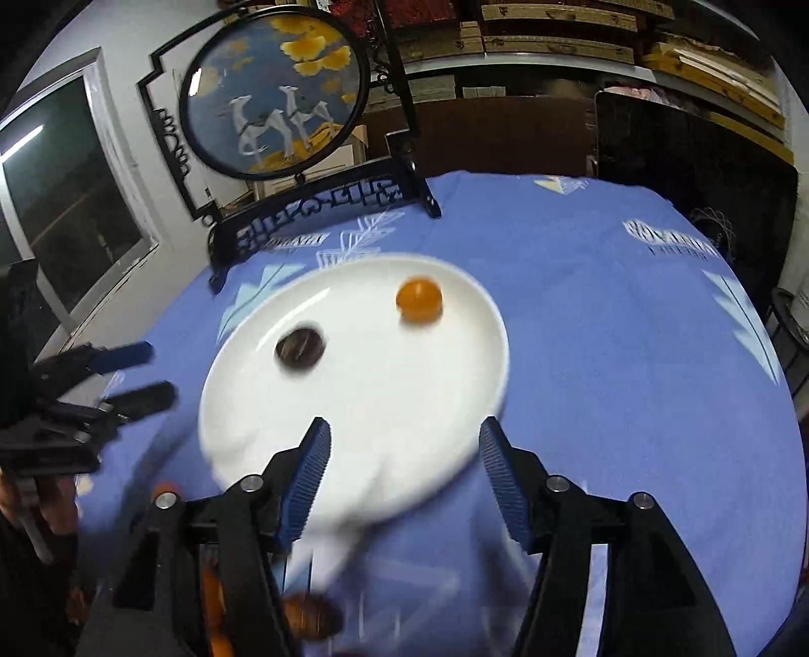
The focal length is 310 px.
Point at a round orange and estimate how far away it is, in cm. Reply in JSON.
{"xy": [419, 299], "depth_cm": 25.8}
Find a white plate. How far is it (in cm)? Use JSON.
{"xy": [405, 397], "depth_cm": 22.5}
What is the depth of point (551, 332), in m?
0.24
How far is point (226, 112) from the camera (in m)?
0.32
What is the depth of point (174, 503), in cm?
6.1
